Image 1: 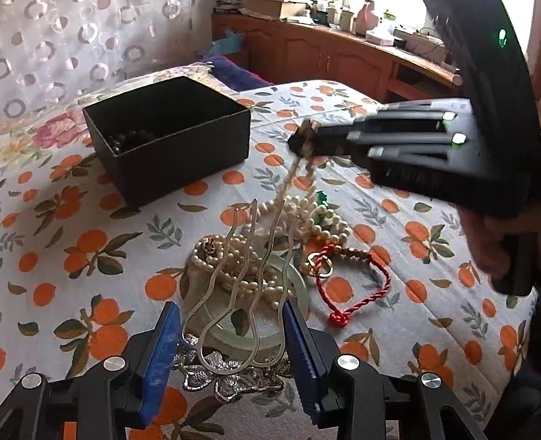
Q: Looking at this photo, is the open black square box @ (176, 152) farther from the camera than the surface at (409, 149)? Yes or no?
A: yes
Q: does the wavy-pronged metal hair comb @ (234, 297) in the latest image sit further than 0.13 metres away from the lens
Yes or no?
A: yes
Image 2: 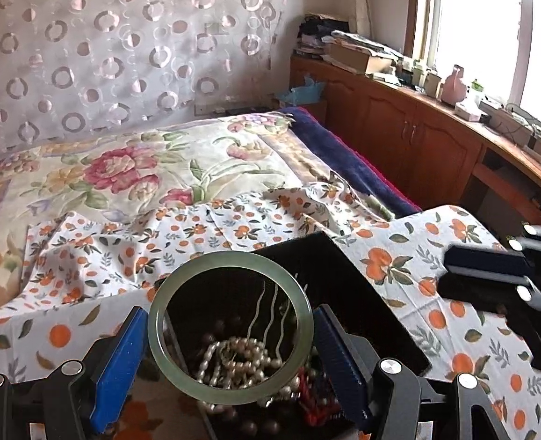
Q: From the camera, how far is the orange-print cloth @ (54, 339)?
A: about 0.167 metres
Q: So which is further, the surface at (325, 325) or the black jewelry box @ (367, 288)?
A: the black jewelry box @ (367, 288)
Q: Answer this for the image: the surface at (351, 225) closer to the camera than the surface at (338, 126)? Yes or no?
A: yes
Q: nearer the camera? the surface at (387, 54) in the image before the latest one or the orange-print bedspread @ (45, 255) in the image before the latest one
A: the orange-print bedspread @ (45, 255) in the image before the latest one
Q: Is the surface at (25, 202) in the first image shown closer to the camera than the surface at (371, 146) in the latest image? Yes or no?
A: yes
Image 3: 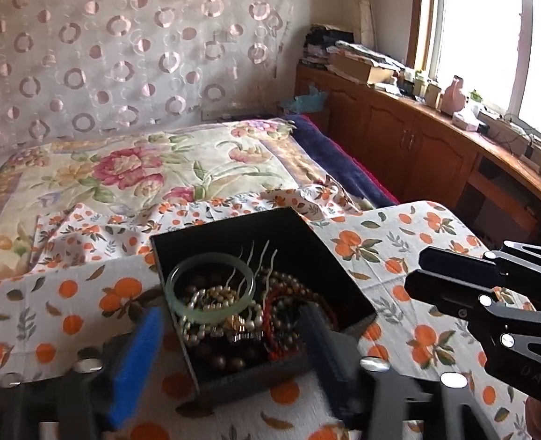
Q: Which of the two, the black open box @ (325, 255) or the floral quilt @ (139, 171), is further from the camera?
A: the floral quilt
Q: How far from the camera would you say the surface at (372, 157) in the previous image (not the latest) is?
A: about 1.600 metres
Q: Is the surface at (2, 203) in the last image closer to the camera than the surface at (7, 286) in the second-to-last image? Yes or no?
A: no
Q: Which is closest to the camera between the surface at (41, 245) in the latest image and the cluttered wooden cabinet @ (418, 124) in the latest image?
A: the surface at (41, 245) in the latest image
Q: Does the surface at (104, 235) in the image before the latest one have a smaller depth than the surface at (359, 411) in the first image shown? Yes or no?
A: no
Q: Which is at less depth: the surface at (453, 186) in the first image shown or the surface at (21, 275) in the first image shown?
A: the surface at (453, 186) in the first image shown
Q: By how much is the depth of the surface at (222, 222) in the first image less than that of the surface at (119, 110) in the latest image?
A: 1.427 metres
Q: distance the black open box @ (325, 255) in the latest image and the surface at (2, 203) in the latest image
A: about 0.988 metres
